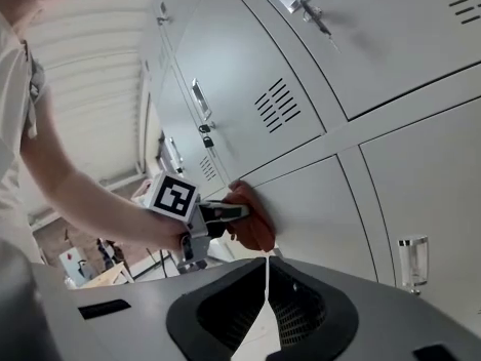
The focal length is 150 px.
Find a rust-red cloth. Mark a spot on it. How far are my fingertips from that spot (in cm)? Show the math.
Where the fingertips would meet: pixel (253, 258), depth: about 10.7 cm
Rust-red cloth: pixel (253, 231), depth: about 31.1 cm
Forward = object depth - fingertip depth = 31.1 - 10.7 = 20.4 cm
Right of the fingertips: about -1.2 cm
Down from the fingertips: about 4.2 cm
Distance = sqrt(forward^2 + right^2 + down^2) = sqrt(20.4^2 + (-1.2)^2 + 4.2^2) = 20.9 cm
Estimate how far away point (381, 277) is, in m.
0.197
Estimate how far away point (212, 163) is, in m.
0.399
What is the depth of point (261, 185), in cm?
30.5
